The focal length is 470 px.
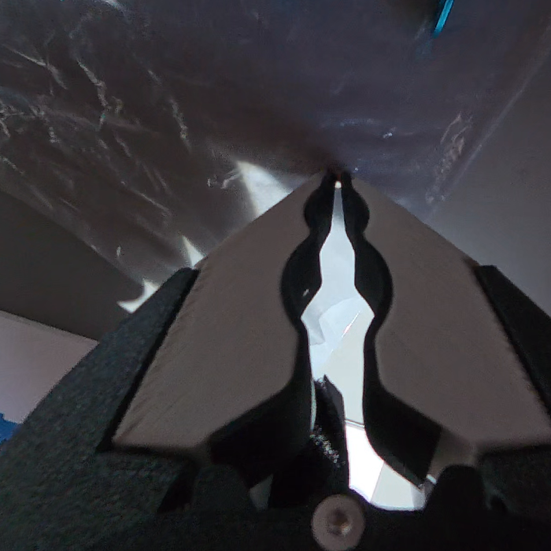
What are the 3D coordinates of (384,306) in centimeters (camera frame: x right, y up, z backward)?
(2.3, -0.6, -9.7)

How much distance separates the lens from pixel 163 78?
0.508 feet

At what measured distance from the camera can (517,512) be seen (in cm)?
5.6

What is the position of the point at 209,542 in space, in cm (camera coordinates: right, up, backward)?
(-0.6, -2.8, -5.5)

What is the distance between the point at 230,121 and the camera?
15.4 cm

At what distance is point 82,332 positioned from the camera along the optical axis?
17.1 cm

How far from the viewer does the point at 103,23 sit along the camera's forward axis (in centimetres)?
15.5

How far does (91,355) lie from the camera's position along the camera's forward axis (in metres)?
0.083

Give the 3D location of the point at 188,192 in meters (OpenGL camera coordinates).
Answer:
(-0.028, 0.029, -0.160)

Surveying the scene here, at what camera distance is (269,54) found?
5.87 inches

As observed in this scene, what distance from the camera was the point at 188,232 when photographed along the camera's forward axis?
16.2 centimetres

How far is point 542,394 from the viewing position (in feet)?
0.221
